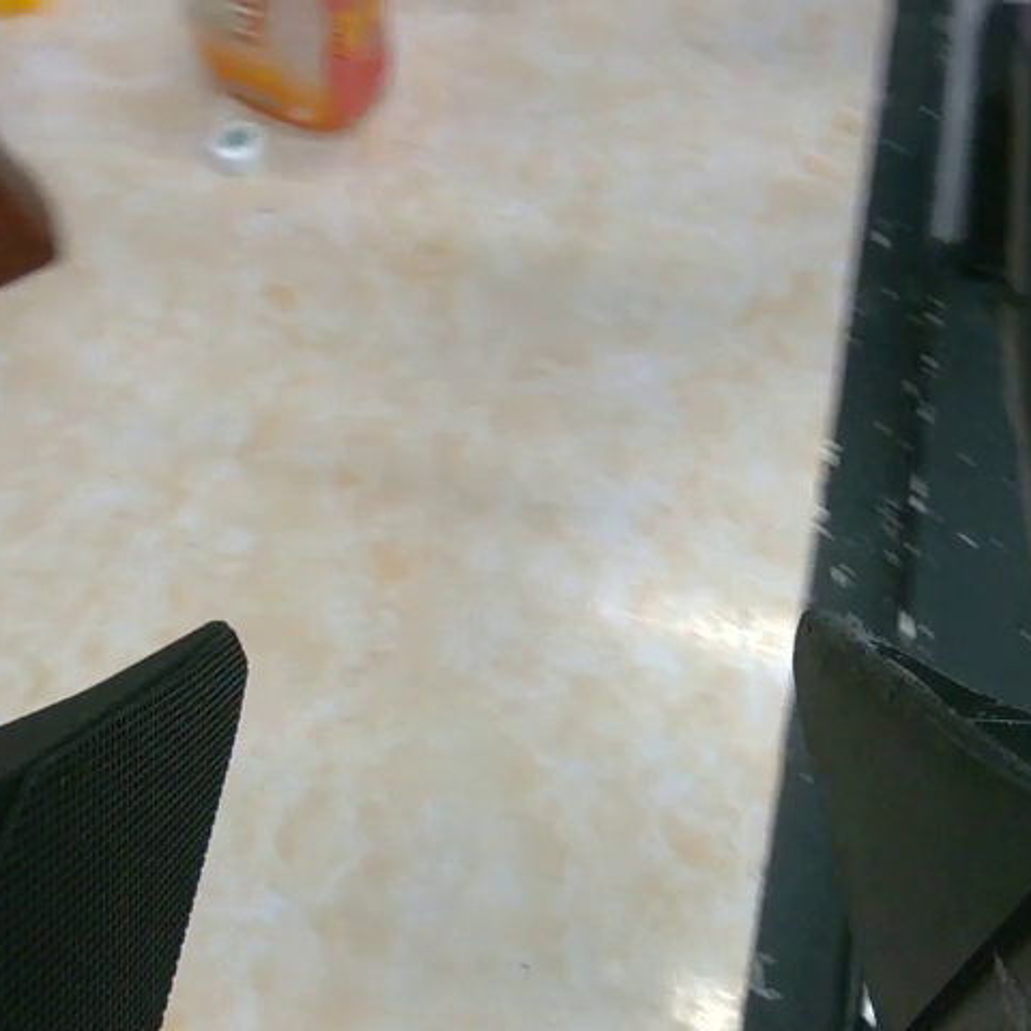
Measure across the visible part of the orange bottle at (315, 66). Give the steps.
Actual size: about 9.9 cm
Endpoints: (207, 66), (387, 66)
Size in the image = 387 - 207 = 180 px
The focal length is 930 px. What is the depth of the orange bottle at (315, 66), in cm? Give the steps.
Depth = focal length * actual size / size in the image = 930 * 9.9 / 180 = 51.1 cm
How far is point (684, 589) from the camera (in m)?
0.392
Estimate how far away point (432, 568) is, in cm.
40.2
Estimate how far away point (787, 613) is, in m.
0.386
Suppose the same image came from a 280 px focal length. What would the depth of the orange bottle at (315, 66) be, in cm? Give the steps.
Depth = focal length * actual size / size in the image = 280 * 9.9 / 180 = 15.4 cm
